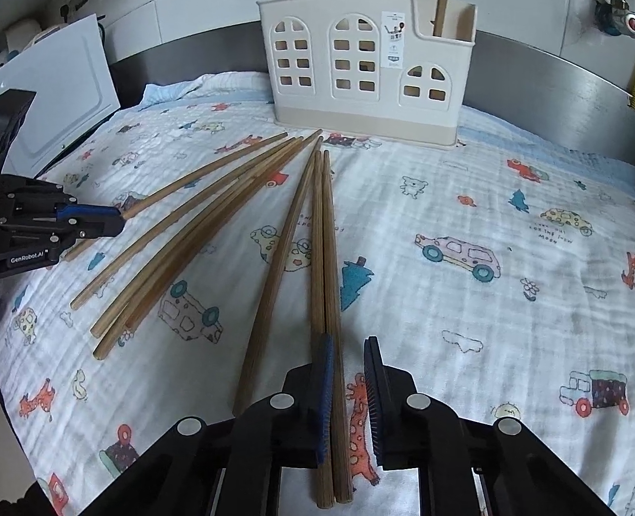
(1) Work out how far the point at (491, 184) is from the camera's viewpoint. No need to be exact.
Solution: roughly 21 cm
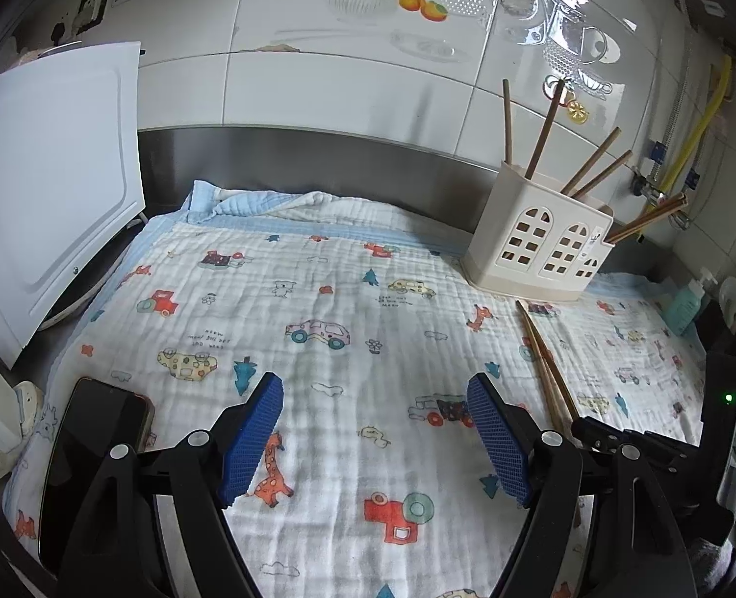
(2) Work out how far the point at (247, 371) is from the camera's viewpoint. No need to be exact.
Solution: roughly 20 cm
